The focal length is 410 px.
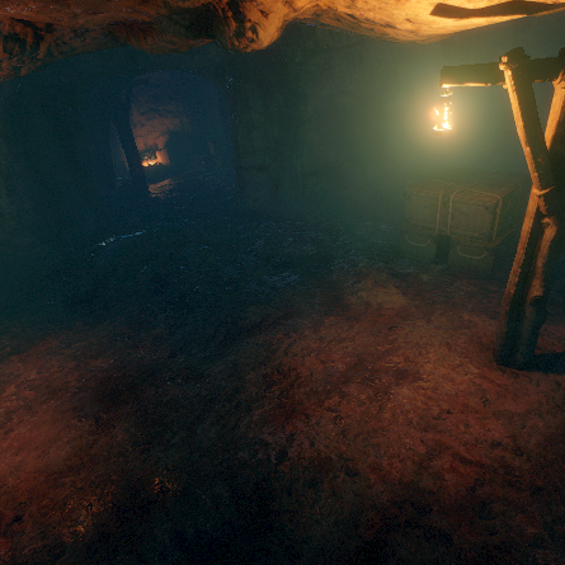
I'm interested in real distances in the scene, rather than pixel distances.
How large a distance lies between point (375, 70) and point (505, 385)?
934 cm

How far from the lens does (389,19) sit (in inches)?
208

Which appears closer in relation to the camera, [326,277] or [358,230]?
[326,277]

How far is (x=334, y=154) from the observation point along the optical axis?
1293 cm

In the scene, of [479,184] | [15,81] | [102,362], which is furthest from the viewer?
[15,81]

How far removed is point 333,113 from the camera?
509 inches

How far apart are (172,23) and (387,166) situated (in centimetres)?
878

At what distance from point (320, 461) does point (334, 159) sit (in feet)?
32.8

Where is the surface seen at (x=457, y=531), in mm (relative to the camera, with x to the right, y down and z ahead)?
(1930, 2746, 4177)

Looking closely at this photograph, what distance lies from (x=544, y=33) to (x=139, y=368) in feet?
36.5

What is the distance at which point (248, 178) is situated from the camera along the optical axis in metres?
13.4

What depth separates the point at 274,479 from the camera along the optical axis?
4970 millimetres

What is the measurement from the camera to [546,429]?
204 inches

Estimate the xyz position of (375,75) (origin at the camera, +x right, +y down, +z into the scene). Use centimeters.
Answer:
(258, -563, 1188)

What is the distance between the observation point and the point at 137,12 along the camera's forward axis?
5.12 m

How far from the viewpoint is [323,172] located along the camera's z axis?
527 inches

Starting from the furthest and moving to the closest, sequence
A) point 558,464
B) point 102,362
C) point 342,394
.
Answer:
point 102,362
point 342,394
point 558,464

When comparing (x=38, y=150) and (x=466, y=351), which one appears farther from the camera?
(x=38, y=150)

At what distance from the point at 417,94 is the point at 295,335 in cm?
873

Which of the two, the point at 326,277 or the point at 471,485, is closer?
the point at 471,485

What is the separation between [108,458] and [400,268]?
23.7ft

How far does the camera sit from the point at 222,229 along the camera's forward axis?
44.1 ft

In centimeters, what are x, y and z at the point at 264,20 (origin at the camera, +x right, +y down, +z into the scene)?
(-19, -288, 489)
